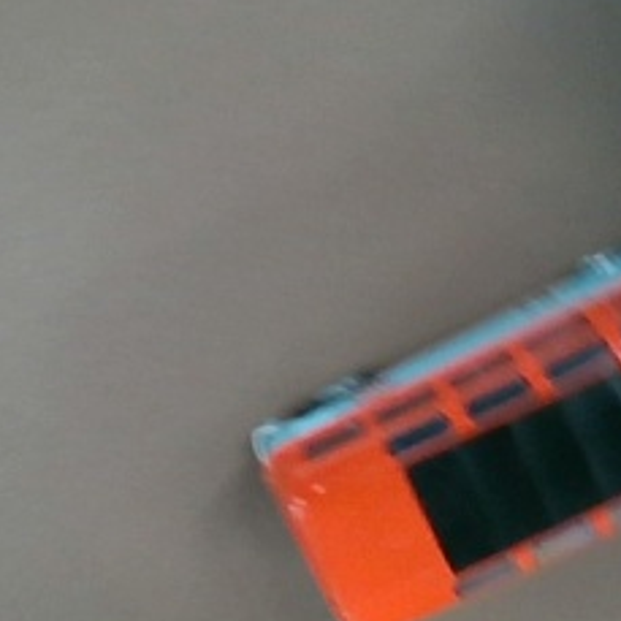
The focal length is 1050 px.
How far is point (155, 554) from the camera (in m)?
0.278
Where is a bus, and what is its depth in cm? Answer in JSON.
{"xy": [532, 437], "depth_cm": 21.8}
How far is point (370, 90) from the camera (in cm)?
26.1
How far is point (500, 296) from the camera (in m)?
0.269
